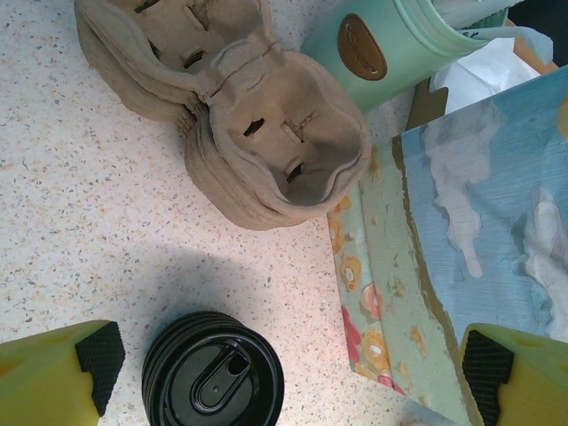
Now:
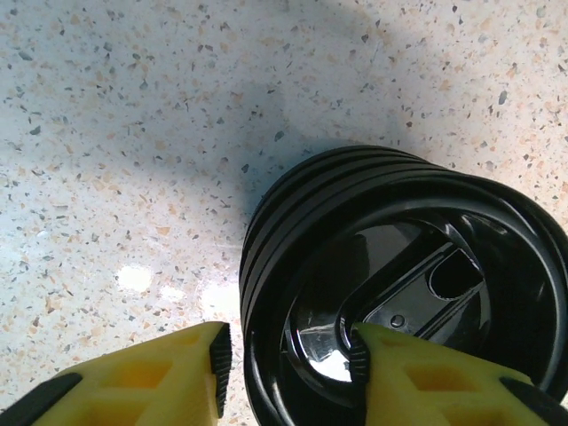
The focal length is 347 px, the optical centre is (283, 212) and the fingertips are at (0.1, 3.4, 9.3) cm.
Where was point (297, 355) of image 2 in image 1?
[171, 411]
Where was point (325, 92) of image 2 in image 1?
[186, 285]
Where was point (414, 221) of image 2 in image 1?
[219, 342]
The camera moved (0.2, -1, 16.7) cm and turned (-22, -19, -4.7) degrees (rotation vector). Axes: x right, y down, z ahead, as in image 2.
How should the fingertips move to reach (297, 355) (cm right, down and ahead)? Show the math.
In image 1: (171, 411)
Lens distortion: small
Corrected for the turn = (171, 411) rotated by (22, 19, 4.7) degrees = (289, 250)
Parallax in y = 250 − 355 = -105 px
Pixels from centre = 250 − 212 = 38 px
Depth = (focal length × move down − pixels from centre × move ahead) ÷ parallax = (347 × (-1) − 38 × 16.7) ÷ (-105) = (-347 − 634.6) ÷ (-105) = -981.6 ÷ (-105) = 9.3 cm
Right of the camera = (x − centre x) × depth ÷ focal length = (297 − 283) × 9.3 ÷ 347 = 0.4 cm
Down from the camera = (y − centre y) × depth ÷ focal length = (355 − 212) × 9.3 ÷ 347 = 3.8 cm
From the fingertips = (right, down, depth) − fingertips = (0.4, 3.8, 9.3) − (0.1, 3.4, 9.3) = (0.3, 0.4, 0.0) cm
Between the fingers? yes
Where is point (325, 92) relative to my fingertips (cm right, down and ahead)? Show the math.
In image 1: (186, 285)
Lens distortion: small
Corrected for the turn = (186, 285) rotated by (22, 19, 4.7) degrees = (305, 146)
Parallax in y = 146 − 92 = 54 px
Pixels from centre = 146 − 212 = -66 px
Depth = (focal length × move down − pixels from centre × move ahead) ÷ parallax = (347 × (-1) − (-66) × 16.7) ÷ 54 = (-347 − (-1102.2)) ÷ 54 = 755.2 ÷ 54 = 14.0 cm
Right of the camera = (x − centre x) × depth ÷ focal length = (325 − 283) × 14.0 ÷ 347 = 1.7 cm
Down from the camera = (y − centre y) × depth ÷ focal length = (92 − 212) × 14.0 ÷ 347 = -4.8 cm
From the fingertips = (right, down, depth) − fingertips = (1.7, -4.8, 14.0) − (0.1, 3.4, 9.3) = (1.6, -8.2, 4.7) cm
Between the fingers? no
